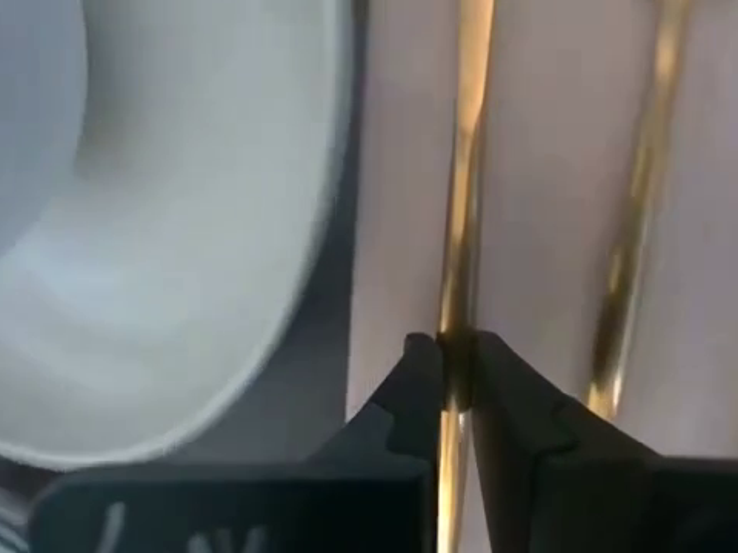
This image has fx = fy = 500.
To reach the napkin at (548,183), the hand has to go right.
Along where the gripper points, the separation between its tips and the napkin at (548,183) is 0.3 inches.
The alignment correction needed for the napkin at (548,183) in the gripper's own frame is 0.7 inches right and 1.5 inches up.
